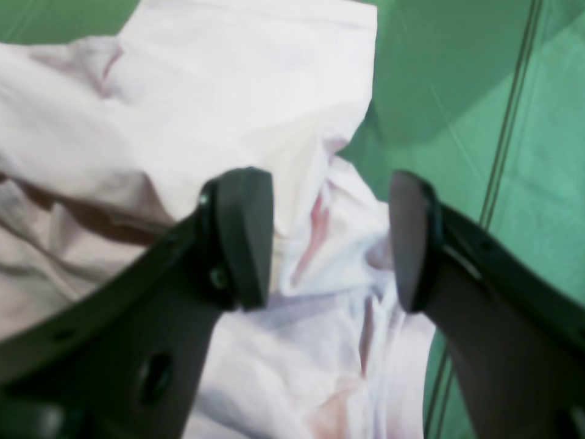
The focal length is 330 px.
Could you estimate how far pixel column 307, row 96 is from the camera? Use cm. 25.5
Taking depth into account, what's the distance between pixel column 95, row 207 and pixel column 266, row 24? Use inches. 7.5
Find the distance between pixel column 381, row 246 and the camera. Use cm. 21.3
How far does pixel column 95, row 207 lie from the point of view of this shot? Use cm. 21.3
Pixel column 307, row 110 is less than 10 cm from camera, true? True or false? false
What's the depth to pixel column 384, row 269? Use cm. 21.5
